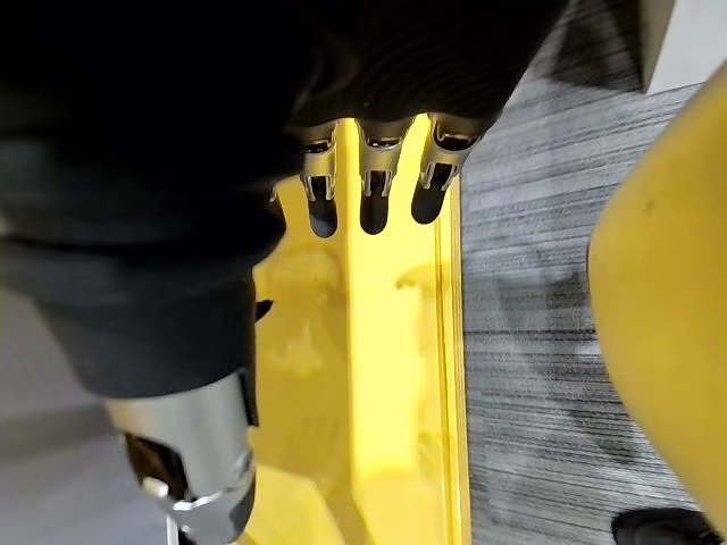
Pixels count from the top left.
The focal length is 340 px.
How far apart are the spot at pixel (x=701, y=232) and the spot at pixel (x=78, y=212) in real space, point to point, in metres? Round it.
About 0.15 metres apart.

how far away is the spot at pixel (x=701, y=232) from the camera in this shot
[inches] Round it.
That's 4 inches.

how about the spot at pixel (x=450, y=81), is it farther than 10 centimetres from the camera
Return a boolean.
false

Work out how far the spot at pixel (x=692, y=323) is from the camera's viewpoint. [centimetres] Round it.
10 centimetres or so.

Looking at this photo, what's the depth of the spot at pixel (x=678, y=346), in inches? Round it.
Roughly 4 inches.

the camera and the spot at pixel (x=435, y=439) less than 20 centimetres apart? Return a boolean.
false

